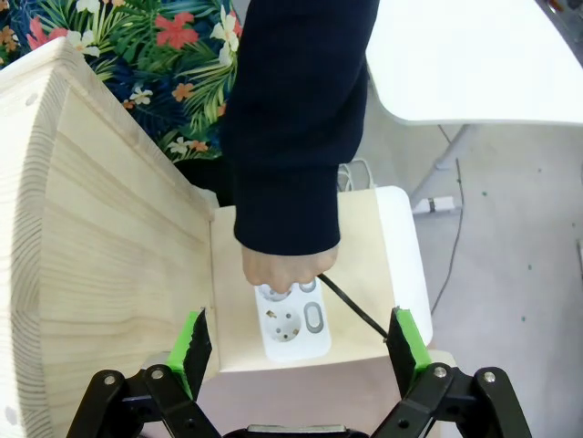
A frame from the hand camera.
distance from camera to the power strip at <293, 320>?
0.325 metres
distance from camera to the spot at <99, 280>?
0.159 metres
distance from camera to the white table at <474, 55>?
0.534 metres
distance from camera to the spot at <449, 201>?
1.358 metres
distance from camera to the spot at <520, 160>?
1.417 metres
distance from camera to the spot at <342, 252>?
0.383 metres
